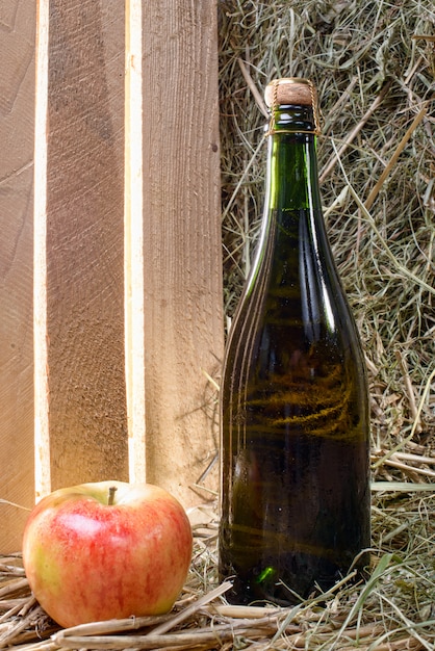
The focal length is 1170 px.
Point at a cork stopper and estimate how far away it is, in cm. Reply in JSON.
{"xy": [289, 92], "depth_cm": 68.0}
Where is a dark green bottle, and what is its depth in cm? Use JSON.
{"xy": [293, 391], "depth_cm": 69.8}
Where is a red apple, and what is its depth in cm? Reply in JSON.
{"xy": [106, 552], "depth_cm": 64.1}
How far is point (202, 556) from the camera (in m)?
0.776
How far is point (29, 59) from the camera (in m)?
0.809
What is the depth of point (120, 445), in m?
0.832
